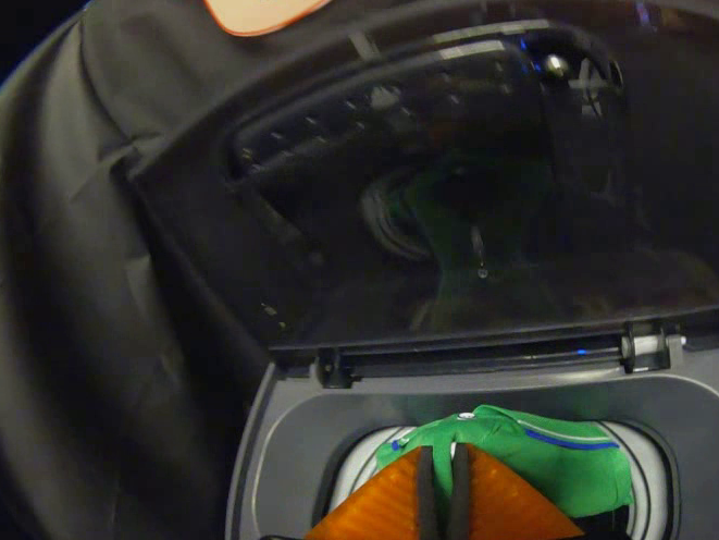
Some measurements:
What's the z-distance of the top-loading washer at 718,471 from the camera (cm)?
It's about 8.4 cm away.

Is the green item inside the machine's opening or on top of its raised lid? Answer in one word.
Inside

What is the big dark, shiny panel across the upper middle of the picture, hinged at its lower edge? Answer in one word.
Lid

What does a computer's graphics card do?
It processes and produces the images shown on the screen.

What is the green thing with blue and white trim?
It looks like a green piece of clothing or fabric.

